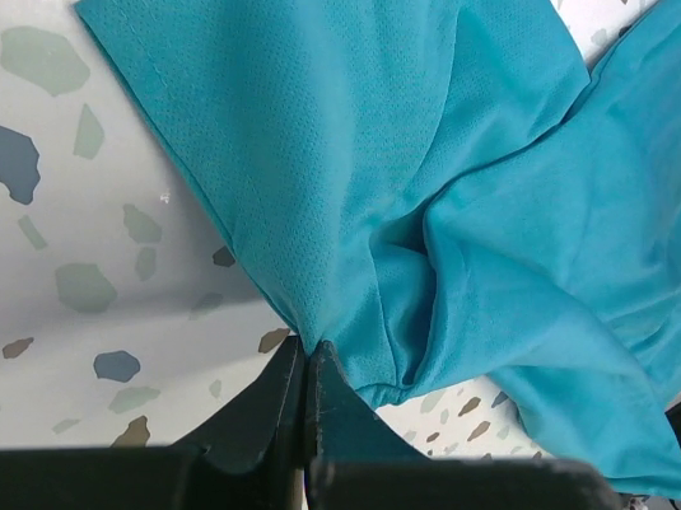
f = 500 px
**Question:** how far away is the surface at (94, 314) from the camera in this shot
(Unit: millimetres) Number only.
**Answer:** 156

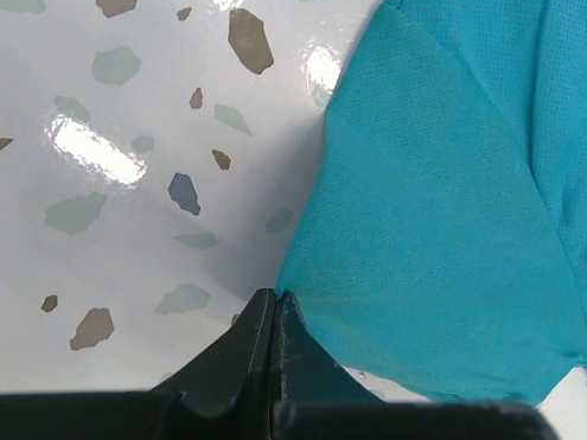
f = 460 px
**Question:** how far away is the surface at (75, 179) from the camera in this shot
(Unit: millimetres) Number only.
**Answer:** 157

